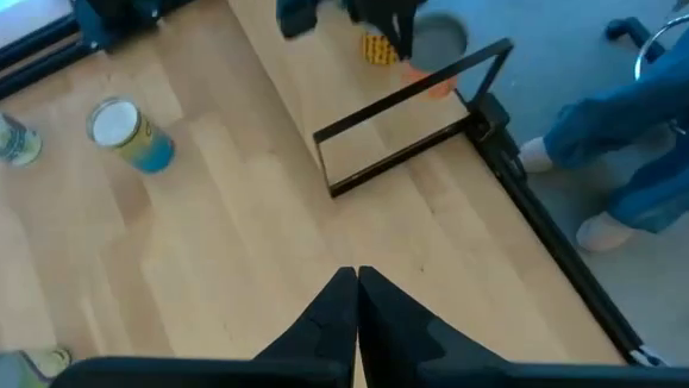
The camera is separated from the can at (121, 130) by 47.1 centimetres.
The width across the can at (121, 130) works out to 5.8 centimetres.
